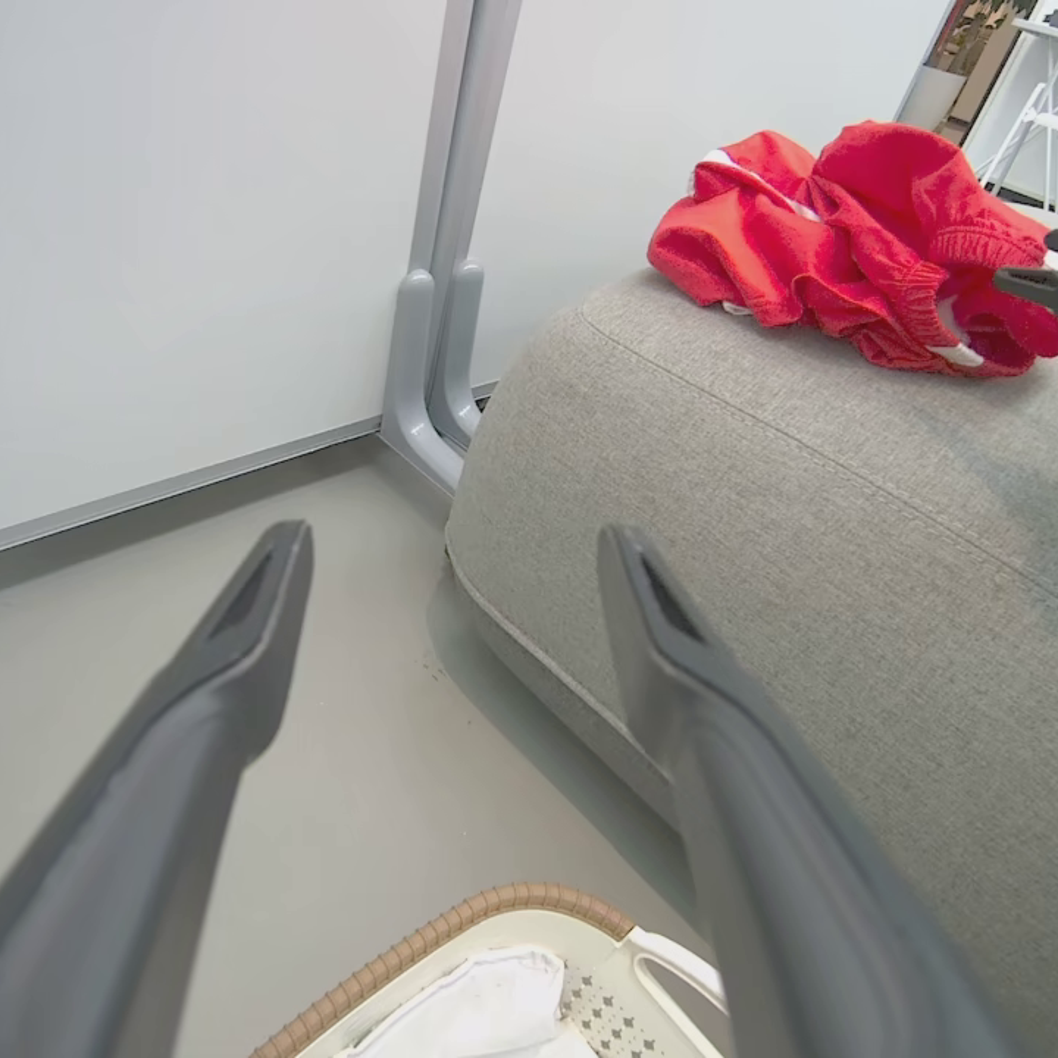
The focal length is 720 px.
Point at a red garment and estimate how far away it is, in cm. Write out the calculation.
Pixel: (854, 240)
Edges: (854, 345), (927, 132)
Size in pixels = √((927 − 854)² + (345 − 132)²) = 225 px
True size ≈ 11.9 cm
Distance = focal length × true size / size in pixels = 720 × 11.9 / 225 = 38.1 cm
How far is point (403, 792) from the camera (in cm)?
49.1
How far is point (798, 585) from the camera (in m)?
0.350
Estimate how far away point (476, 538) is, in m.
0.510
